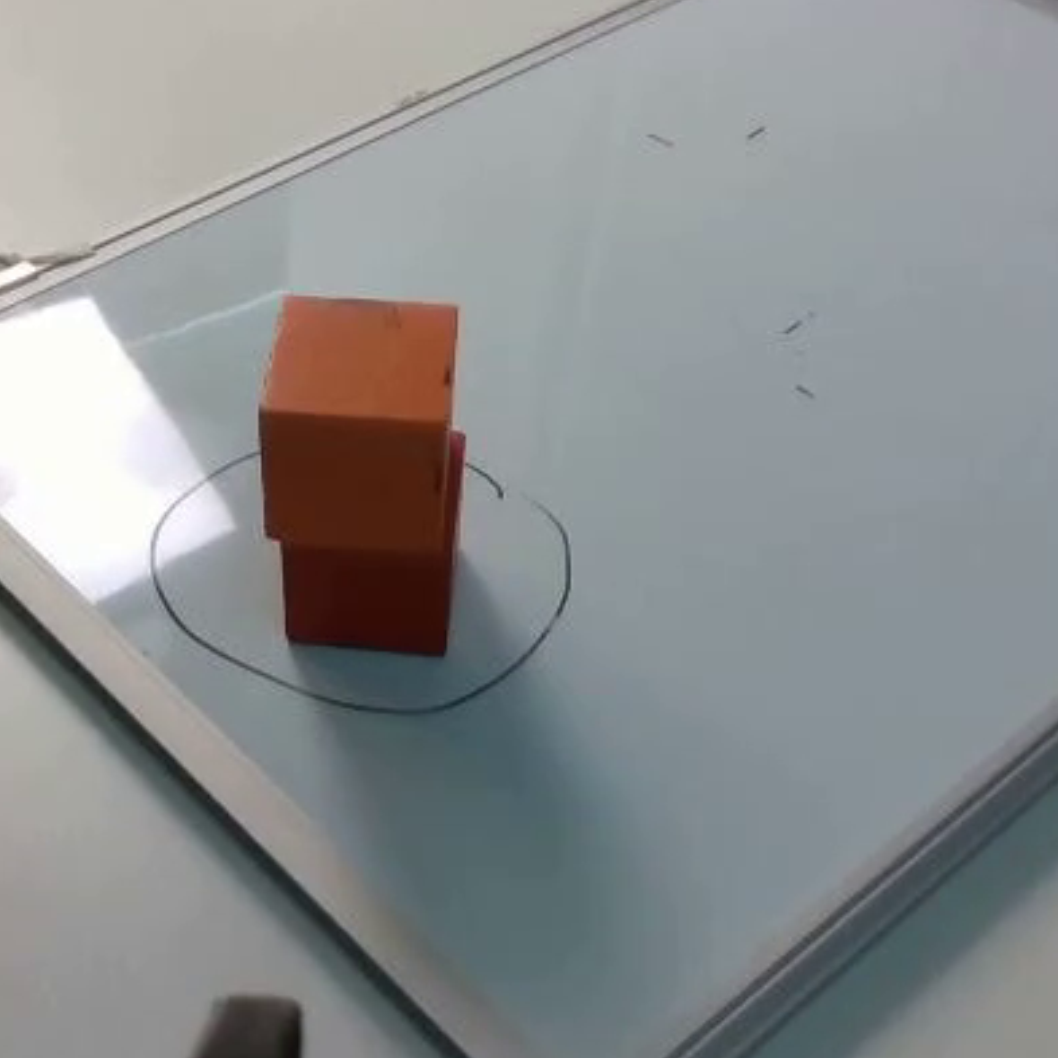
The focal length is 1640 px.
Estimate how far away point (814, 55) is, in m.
0.75
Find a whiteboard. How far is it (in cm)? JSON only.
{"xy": [814, 413], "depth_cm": 58.8}
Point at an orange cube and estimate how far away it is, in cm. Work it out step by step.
Pixel: (359, 372)
Edges: (347, 547), (362, 300)
Apparent size = sqrt((362 - 347)^2 + (547 - 300)^2) = 247 px
Actual size: about 6.9 cm
Depth = focal length * actual size / apparent size = 1640 * 6.9 / 247 = 45.8 cm
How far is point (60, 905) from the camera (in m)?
0.46
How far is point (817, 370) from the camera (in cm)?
60.4
